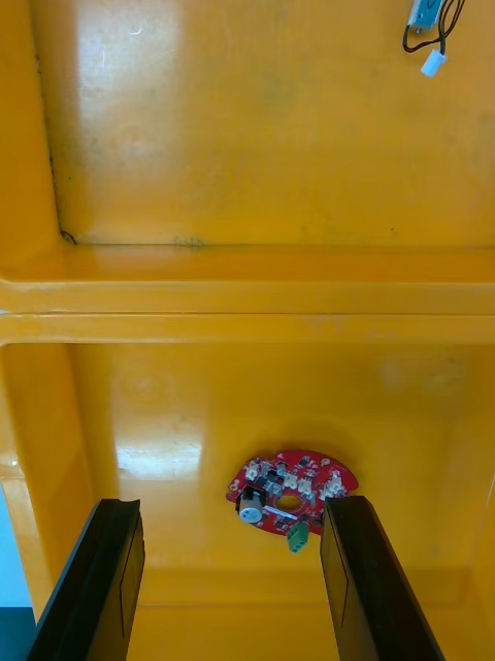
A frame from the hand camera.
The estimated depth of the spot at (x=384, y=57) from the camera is 20.3 cm.
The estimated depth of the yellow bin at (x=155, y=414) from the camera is 27.4 cm.
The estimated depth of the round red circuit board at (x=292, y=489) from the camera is 28.3 cm.
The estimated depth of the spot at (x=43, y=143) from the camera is 21.2 cm.
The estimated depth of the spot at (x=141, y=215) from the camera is 23.0 cm.
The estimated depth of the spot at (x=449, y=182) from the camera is 22.5 cm.
